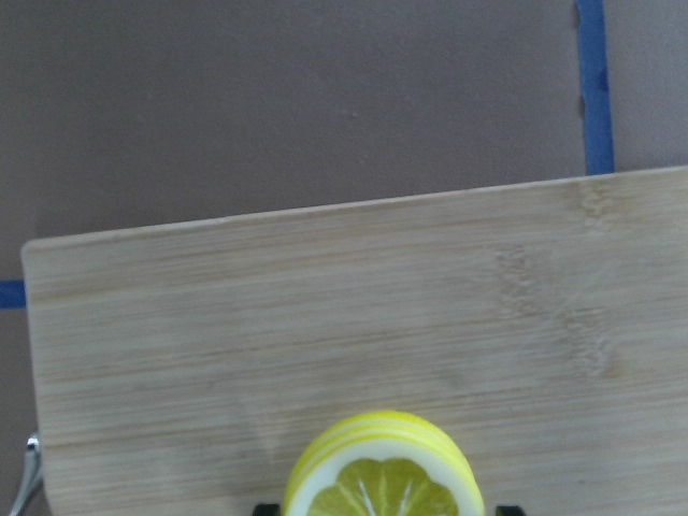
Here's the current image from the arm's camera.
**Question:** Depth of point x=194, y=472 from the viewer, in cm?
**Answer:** about 16.4 centimeters

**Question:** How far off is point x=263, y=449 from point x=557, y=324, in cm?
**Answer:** about 10.7 centimeters

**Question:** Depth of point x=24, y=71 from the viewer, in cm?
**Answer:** about 18.0 centimeters

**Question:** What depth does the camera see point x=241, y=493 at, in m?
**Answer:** about 0.164 meters

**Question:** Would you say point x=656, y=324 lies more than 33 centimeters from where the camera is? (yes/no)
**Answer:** no

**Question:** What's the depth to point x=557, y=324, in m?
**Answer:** about 0.168 meters

